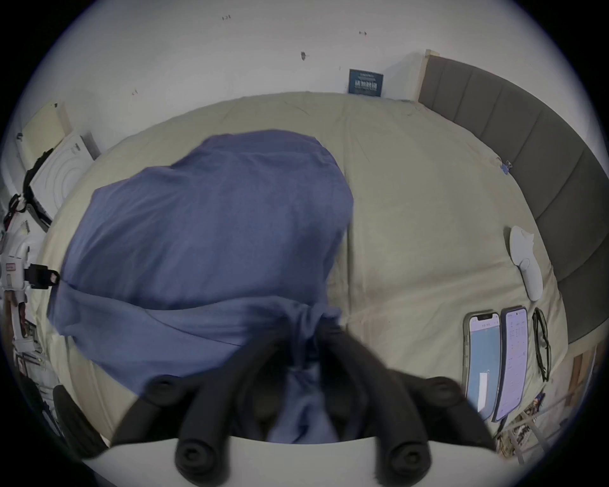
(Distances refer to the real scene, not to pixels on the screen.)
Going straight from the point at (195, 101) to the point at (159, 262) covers 0.993 m.
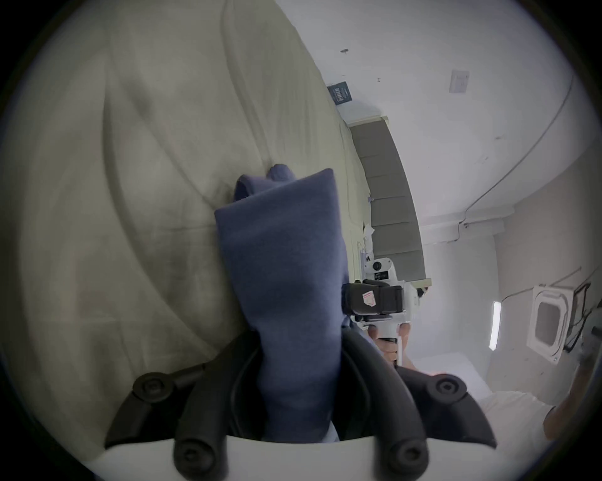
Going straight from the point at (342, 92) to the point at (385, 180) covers 0.657 m.
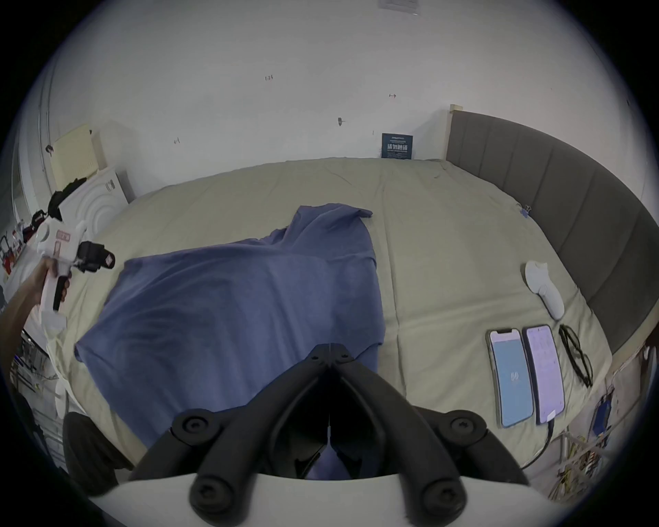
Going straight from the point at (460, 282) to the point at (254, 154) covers 1.098 m.
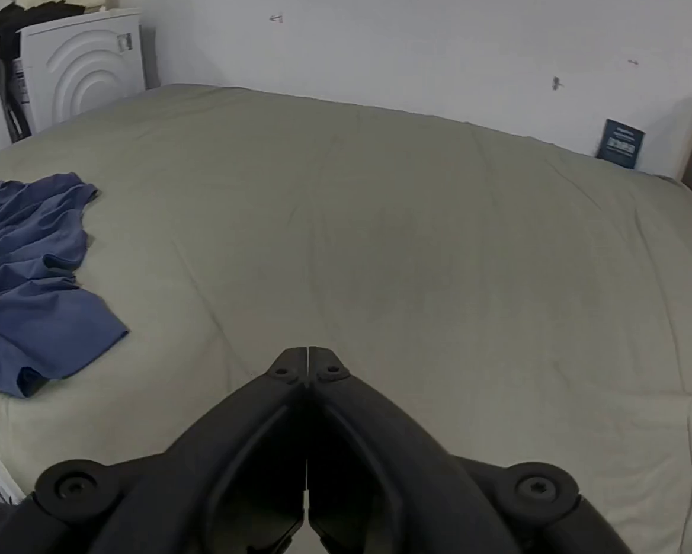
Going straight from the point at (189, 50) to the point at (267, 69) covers 0.400 m.
